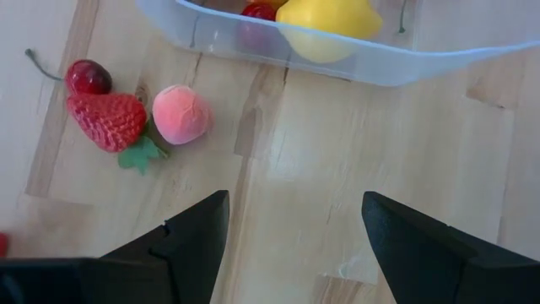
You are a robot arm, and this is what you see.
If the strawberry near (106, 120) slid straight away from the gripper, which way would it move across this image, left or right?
Left
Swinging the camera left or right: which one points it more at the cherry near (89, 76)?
Left
